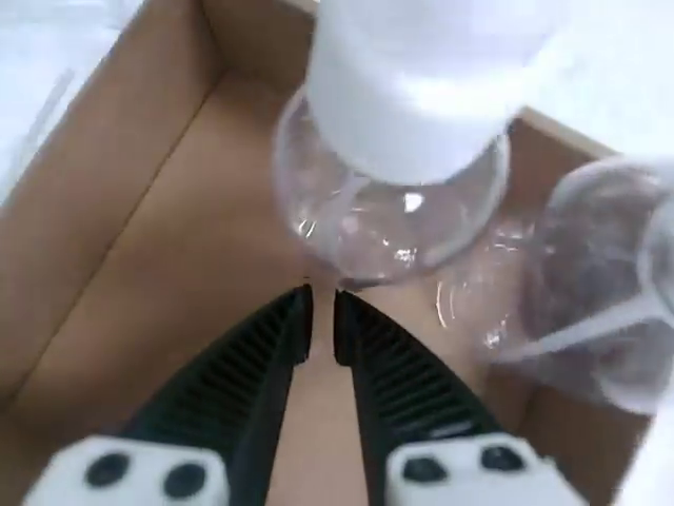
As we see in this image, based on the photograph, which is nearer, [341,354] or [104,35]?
[341,354]

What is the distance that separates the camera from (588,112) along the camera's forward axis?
0.18 metres

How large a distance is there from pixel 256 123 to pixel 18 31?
0.10m

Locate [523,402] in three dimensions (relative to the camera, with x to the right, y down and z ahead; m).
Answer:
(0.064, 0.054, 0.173)

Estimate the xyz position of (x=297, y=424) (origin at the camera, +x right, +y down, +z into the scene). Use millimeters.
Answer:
(-19, 62, 172)

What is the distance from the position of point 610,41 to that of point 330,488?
20.1 cm

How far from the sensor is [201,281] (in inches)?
7.03

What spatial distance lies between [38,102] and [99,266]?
67 mm

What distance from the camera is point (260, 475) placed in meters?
0.10

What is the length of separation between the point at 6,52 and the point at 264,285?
0.14 meters

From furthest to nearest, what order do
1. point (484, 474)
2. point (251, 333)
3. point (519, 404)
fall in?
point (519, 404) → point (251, 333) → point (484, 474)

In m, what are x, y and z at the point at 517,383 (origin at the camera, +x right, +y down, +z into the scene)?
(0.062, 0.047, 0.174)

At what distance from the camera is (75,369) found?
174 millimetres

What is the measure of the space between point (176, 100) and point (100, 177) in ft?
0.14

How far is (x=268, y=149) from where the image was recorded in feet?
0.63

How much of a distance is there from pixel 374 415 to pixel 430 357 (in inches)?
0.88

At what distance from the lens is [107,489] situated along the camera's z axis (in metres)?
0.07

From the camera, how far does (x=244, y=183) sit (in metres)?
0.19

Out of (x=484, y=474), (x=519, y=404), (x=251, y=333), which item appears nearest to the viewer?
(x=484, y=474)

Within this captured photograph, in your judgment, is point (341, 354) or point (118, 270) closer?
point (341, 354)

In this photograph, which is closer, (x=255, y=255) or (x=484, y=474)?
(x=484, y=474)

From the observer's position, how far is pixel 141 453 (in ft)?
0.25

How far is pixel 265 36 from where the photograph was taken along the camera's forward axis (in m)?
0.18
